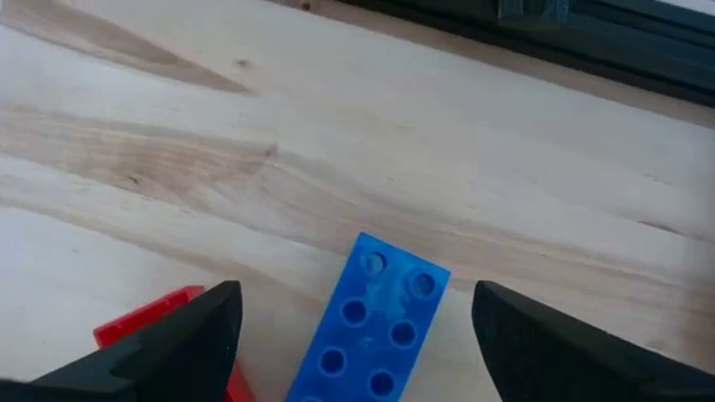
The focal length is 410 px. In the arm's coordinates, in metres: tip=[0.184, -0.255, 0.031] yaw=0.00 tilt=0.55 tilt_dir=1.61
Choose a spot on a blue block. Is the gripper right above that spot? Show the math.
Blue block: at (368, 344)
Going straight down, the gripper lands at: (356, 300)
Error right in the image ≈ 0.004 m
Error up in the image ≈ -0.013 m
Image right, in the arm's axes = (cos(yaw), sin(yaw)) = (cos(0.00), sin(0.00)) = (1.000, 0.000)
Image up, in the arm's axes = (-sin(yaw), cos(yaw)) = (0.000, 1.000)
Move = error right × image right + error up × image up = 0.004 × (1.000, 0.000) + (-0.013) × (0.000, 1.000) = (0.004, -0.013) m
New position = tip + move = (0.184, -0.255) + (0.004, -0.013) = (0.188, -0.268) m
Distance to move = √(0.004² + (-0.013)²) = 0.014 m
Lined up (within 0.02 m)? 0.014 < 0.02, so yes
